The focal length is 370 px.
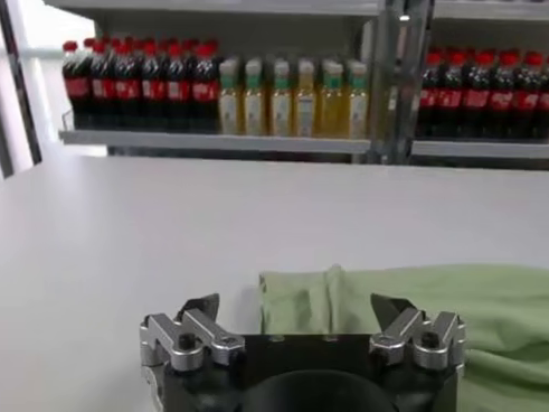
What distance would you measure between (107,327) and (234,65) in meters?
0.901

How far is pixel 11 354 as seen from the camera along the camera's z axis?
0.229 meters

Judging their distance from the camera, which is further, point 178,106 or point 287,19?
point 287,19

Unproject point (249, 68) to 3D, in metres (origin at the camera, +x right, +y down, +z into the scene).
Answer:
(-0.067, -0.376, 1.012)

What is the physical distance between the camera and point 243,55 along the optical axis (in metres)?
1.289

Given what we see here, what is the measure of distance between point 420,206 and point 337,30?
100.3 cm

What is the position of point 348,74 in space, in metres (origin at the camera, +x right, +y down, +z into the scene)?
(0.213, -0.379, 1.060)

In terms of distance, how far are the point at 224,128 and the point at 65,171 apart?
58.8 centimetres

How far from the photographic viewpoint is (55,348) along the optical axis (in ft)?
0.770

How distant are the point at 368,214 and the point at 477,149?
0.802 meters

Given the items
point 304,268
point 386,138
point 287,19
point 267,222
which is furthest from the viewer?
point 287,19

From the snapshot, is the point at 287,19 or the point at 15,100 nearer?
the point at 287,19

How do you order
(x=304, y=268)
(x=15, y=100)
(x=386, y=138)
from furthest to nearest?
(x=15, y=100)
(x=386, y=138)
(x=304, y=268)

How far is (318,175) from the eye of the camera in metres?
0.552

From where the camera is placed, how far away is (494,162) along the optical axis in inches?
50.25

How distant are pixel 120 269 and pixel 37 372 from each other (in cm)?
10.9

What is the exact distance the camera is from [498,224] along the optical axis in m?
0.418

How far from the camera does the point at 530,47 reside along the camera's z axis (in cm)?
128.0

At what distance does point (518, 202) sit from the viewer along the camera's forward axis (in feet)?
1.569

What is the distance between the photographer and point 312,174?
1.826ft

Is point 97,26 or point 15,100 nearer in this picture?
point 97,26

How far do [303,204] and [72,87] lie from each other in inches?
35.05

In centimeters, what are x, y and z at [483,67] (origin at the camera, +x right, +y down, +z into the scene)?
(57.7, -38.0, 100.3)
